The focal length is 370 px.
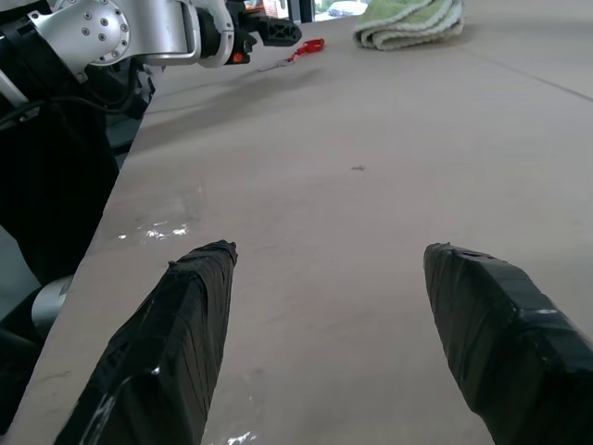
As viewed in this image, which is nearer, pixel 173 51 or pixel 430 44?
pixel 173 51

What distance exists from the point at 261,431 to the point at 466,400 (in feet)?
0.221

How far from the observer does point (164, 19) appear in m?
0.310

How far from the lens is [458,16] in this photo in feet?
1.450

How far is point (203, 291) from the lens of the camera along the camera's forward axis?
0.241 feet

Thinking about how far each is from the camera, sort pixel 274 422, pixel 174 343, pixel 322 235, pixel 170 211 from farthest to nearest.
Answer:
pixel 170 211, pixel 322 235, pixel 274 422, pixel 174 343

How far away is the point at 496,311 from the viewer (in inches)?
2.60

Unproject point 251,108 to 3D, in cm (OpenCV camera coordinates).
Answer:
(-4.1, -12.2, 38.0)

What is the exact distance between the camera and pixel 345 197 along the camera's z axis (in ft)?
0.758

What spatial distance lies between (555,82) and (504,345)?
0.354m

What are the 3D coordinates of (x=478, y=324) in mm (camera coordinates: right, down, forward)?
(37, 19, 71)

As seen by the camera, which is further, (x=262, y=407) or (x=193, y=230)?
(x=193, y=230)

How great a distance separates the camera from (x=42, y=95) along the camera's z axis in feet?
0.967

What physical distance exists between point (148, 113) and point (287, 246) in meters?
0.299

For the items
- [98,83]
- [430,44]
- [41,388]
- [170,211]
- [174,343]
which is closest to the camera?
[174,343]

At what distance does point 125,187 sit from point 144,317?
0.251 metres

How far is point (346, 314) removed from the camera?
0.152 metres

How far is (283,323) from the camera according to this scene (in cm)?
15.9

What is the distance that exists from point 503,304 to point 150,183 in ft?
0.897

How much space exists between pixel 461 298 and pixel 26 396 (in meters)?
0.176

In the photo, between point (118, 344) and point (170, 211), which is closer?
point (118, 344)

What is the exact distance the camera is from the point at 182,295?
0.224ft

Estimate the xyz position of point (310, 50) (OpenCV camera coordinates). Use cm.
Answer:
(2.8, -24.9, 51.7)
